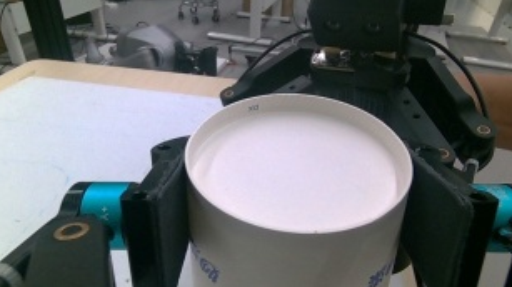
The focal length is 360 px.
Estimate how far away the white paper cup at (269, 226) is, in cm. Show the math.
Actual size ~ 4.7 cm
Opposite edges: (190, 226), (399, 226)
Size in pixels = 399 - 190 = 209 px
Distance = focal length * actual size / size in pixels = 360 * 4.7 / 209 = 8.1 cm
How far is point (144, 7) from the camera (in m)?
3.359
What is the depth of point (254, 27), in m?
2.589
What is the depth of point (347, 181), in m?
0.084
